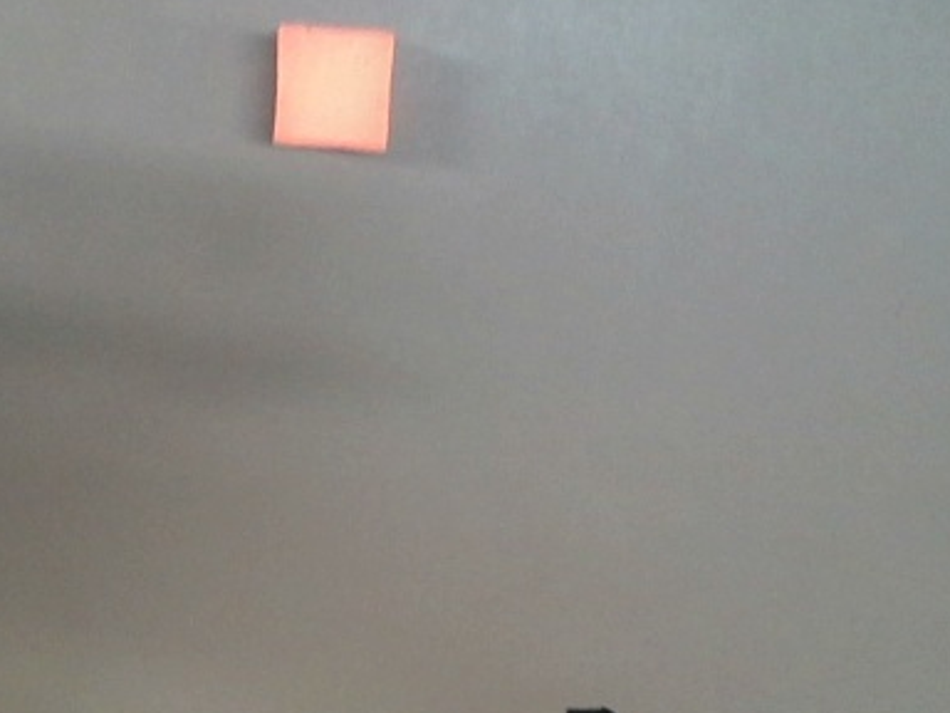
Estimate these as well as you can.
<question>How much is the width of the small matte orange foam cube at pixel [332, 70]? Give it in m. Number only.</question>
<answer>0.064</answer>
